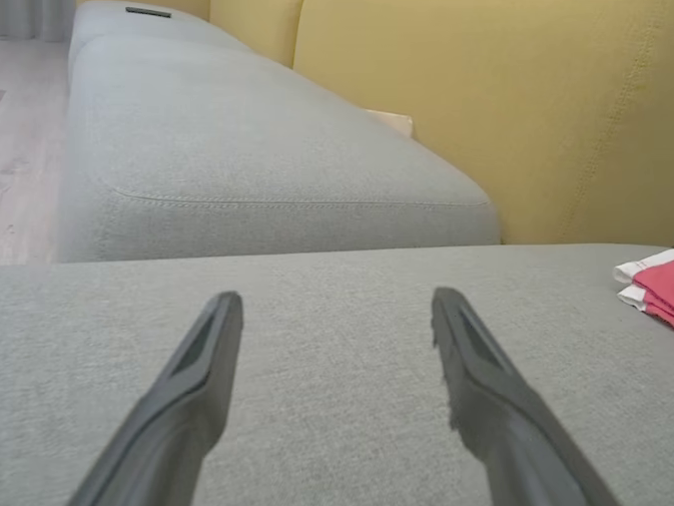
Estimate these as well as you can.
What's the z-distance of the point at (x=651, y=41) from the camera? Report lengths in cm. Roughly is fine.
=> 59
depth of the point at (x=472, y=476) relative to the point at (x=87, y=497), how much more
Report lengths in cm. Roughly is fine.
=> 13
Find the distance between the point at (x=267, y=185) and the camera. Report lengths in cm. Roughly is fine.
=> 55
